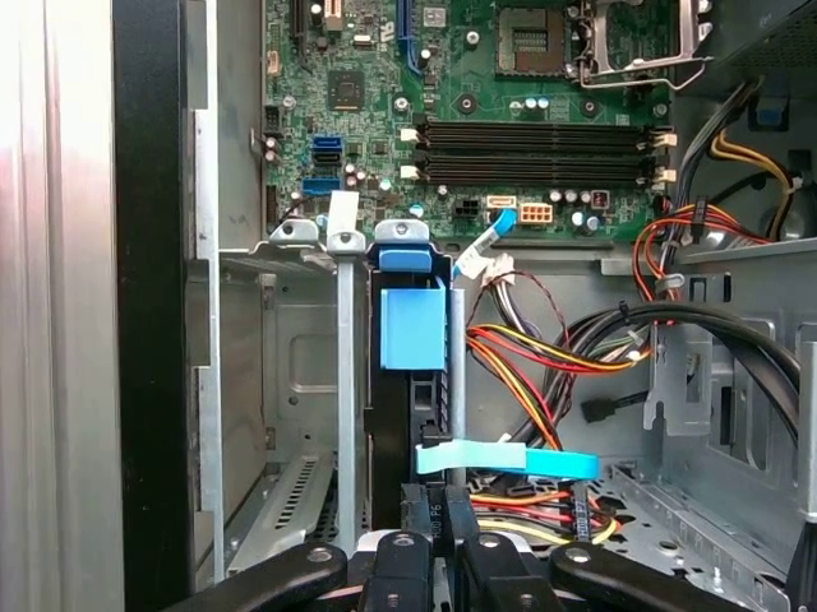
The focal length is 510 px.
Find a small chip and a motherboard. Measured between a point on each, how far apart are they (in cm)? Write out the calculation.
Small chip: at (347, 94), depth ≈ 29.5 cm
Motherboard: at (447, 109), depth ≈ 29.8 cm
Gap across the image ≈ 5.9 cm
Depth gap = 29.8 − 29.5 = 0.3 cm
Distance = √(gap across the image² + depth gap²) = √(5.9² + 0.3²) = 5.9 cm
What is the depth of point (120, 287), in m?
0.142
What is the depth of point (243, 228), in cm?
26.3
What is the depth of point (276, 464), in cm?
31.1
